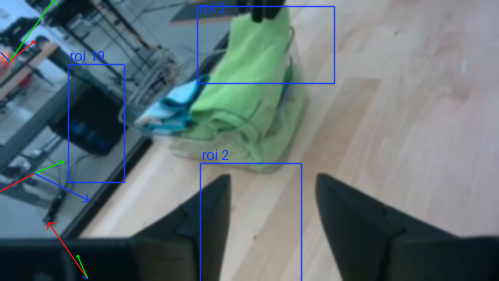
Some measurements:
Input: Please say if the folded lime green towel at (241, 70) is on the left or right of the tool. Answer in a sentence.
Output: Relative to the end effector, the folded lime green towel at (241, 70) falls on the left.
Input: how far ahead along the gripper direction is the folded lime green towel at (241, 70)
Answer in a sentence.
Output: In the gripper's forward direction, the gap from the tips to the folded lime green towel at (241, 70) measures 9.0 inches.
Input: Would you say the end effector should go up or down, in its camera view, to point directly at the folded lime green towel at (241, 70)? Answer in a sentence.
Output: Seen from the hand camera, aiming at the folded lime green towel at (241, 70) calls for a shift up.
